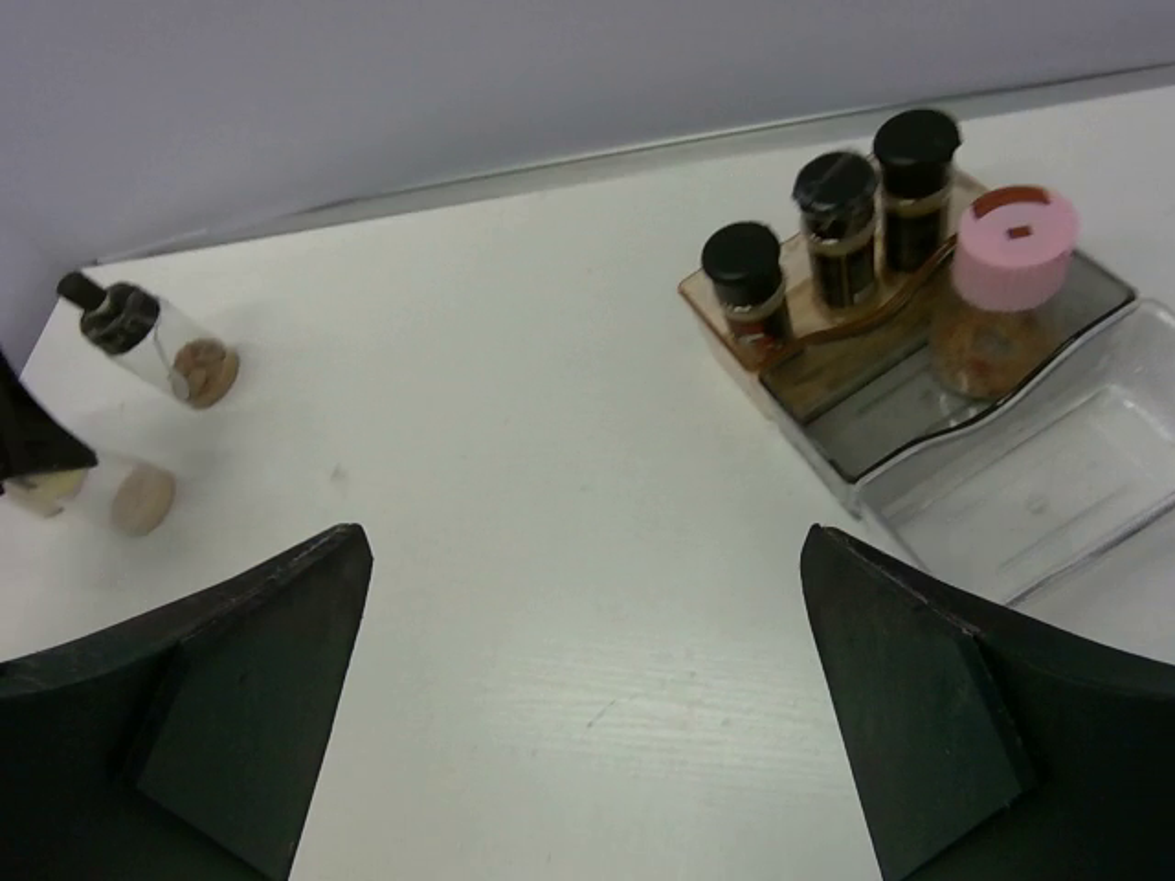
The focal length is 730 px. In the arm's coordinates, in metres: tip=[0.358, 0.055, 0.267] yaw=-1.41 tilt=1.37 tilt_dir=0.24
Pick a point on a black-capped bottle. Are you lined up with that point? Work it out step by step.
Black-capped bottle: at (834, 191)
Going straight down, the gripper lands at: (767, 713)
Offset right in the picture ≈ 0.075 m
Offset up in the picture ≈ 0.228 m
Picture right, in the arm's axes = (cos(yaw), sin(yaw)) = (cos(-1.41), sin(-1.41)) = (0.160, -0.987)
Picture up, in the arm's axes = (-sin(yaw), cos(yaw)) = (0.987, 0.160)
Move = offset right × picture right + offset up × picture up = 0.075 × (0.160, -0.987) + 0.228 × (0.987, 0.160) = (0.237, -0.038) m
New position = tip + move = (0.358, 0.055) + (0.237, -0.038) = (0.595, 0.017) m
Distance to move = √(0.237² + (-0.038)²) = 0.240 m
Lined up (within 0.02 m)? 0.240 ≥ 0.02, so no
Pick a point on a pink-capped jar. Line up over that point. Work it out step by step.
Pink-capped jar: at (994, 334)
Going straight down, the gripper lands at: (767, 713)
Offset right in the picture ≈ 0.135 m
Offset up in the picture ≈ 0.157 m
Picture right, in the arm's axes = (cos(yaw), sin(yaw)) = (cos(-1.41), sin(-1.41)) = (0.160, -0.987)
Picture up, in the arm's axes = (-sin(yaw), cos(yaw)) = (0.987, 0.160)
Move = offset right × picture right + offset up × picture up = 0.135 × (0.160, -0.987) + 0.157 × (0.987, 0.160) = (0.177, -0.108) m
New position = tip + move = (0.358, 0.055) + (0.177, -0.108) = (0.535, -0.053) m
Distance to move = √(0.177² + (-0.108)²) = 0.207 m
Lined up already (within 0.02 m)? 0.207 ≥ 0.02, so no
